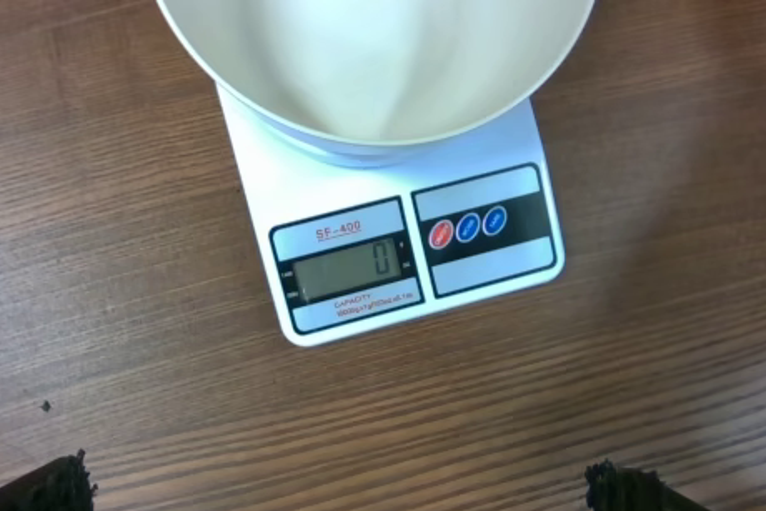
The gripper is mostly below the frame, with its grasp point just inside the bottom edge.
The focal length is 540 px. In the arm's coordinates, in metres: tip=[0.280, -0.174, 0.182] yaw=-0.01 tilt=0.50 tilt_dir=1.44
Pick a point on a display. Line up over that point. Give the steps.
Display: pixel (362, 265)
Spot straight below the gripper: (328, 377)
Gap right in the picture ≈ 0.015 m
Gap up in the picture ≈ 0.058 m
Picture right, in the arm's axes = (cos(yaw), sin(yaw)) = (cos(-0.01), sin(-0.01)) = (1.000, -0.010)
Picture up, in the arm's axes = (-sin(yaw), cos(yaw)) = (0.010, 1.000)
Move = gap right × picture right + gap up × picture up = 0.015 × (1.000, -0.010) + 0.058 × (0.010, 1.000) = (0.016, 0.058) m
New position = tip + move = (0.280, -0.174) + (0.016, 0.058) = (0.296, -0.116) m
Distance to move = √(0.016² + 0.058²) = 0.060 m
Lined up already (within 0.02 m)? 0.060 ≥ 0.02, so no
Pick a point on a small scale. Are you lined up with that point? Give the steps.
Small scale: pixel (403, 240)
Spot straight below the gripper: (328, 377)
Gap right in the picture ≈ 0.035 m
Gap up in the picture ≈ 0.070 m
Picture right, in the arm's axes = (cos(yaw), sin(yaw)) = (cos(-0.01), sin(-0.01)) = (1.000, -0.010)
Picture up, in the arm's axes = (-sin(yaw), cos(yaw)) = (0.010, 1.000)
Move = gap right × picture right + gap up × picture up = 0.035 × (1.000, -0.010) + 0.070 × (0.010, 1.000) = (0.036, 0.070) m
New position = tip + move = (0.280, -0.174) + (0.036, 0.070) = (0.316, -0.104) m
Distance to move = √(0.036² + 0.070²) = 0.079 m
Lined up (within 0.02 m)? 0.079 ≥ 0.02, so no
